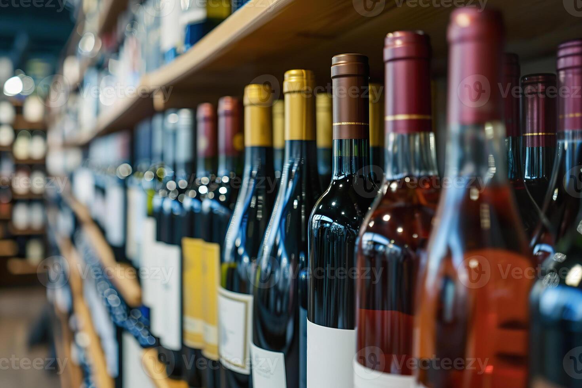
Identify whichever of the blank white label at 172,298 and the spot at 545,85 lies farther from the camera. the blank white label at 172,298
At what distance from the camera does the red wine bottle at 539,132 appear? ~57.3 cm
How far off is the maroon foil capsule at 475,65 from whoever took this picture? ~46.3 cm
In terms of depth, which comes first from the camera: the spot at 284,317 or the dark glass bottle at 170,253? the spot at 284,317
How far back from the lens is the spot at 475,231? ~48.5 cm
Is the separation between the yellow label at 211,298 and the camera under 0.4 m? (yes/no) no
